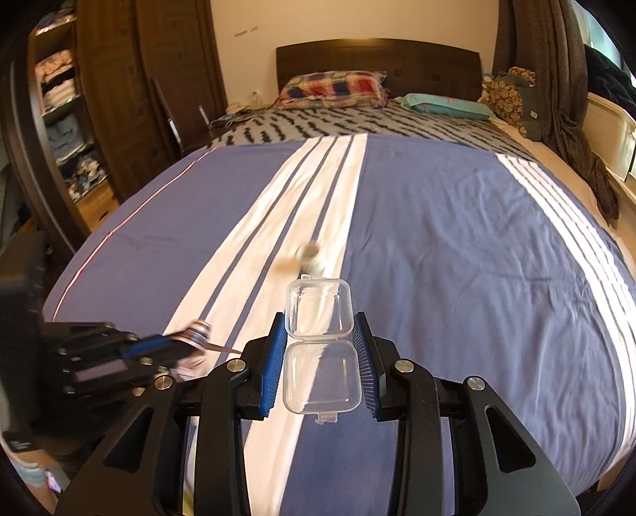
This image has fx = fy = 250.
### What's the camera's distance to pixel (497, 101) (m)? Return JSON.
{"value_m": 0.961}

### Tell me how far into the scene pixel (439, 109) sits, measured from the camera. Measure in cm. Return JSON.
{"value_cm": 102.3}

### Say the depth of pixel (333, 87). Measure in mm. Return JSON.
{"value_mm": 1149}

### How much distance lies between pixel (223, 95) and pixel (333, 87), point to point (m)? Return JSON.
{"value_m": 1.128}

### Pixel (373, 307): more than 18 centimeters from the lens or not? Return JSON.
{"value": true}

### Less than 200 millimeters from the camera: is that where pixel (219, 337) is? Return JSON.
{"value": false}

